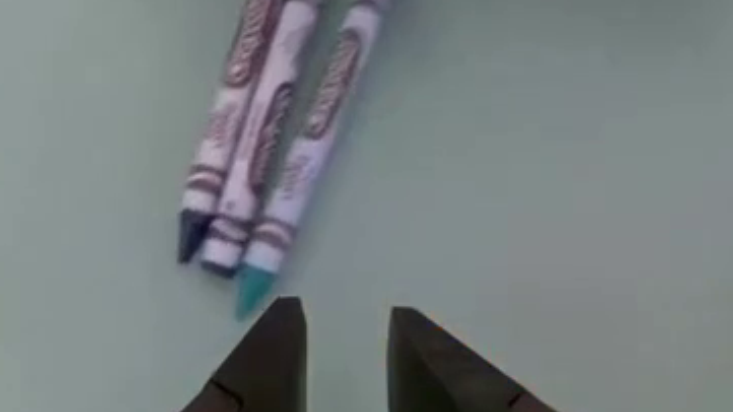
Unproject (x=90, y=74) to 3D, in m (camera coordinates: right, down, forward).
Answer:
(-0.068, -0.033, 0.157)

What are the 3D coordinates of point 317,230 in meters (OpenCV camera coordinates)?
(-0.011, 0.005, 0.147)

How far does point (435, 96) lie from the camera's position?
156 millimetres

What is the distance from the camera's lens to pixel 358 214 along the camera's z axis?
148 millimetres

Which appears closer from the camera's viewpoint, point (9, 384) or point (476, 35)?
point (9, 384)

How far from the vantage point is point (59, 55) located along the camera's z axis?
0.518ft

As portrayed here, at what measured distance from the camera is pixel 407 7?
161mm

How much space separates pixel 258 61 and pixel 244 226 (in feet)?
0.128

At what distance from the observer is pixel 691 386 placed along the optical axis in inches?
5.53

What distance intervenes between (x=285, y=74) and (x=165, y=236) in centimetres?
4.6

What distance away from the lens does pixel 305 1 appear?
0.153 metres

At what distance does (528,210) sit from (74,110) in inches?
4.29

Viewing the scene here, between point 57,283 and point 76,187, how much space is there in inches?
0.90

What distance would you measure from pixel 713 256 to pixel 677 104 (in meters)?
0.034

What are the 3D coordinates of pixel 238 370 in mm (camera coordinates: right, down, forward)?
(-15, 19, 75)

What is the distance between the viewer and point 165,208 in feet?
0.487

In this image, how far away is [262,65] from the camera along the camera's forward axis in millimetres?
151

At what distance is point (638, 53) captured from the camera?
158mm

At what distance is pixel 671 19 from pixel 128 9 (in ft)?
0.421
